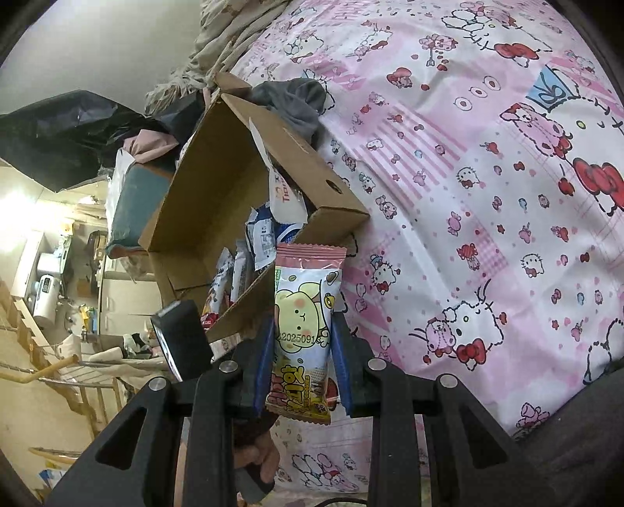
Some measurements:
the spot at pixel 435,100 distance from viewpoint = 16.3 centimetres.
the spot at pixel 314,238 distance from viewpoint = 18.8 centimetres.
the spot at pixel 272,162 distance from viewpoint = 16.0 centimetres.
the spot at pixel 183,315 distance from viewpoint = 11.8 centimetres.
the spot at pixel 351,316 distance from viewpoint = 22.6 centimetres.
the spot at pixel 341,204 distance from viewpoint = 18.1 centimetres.
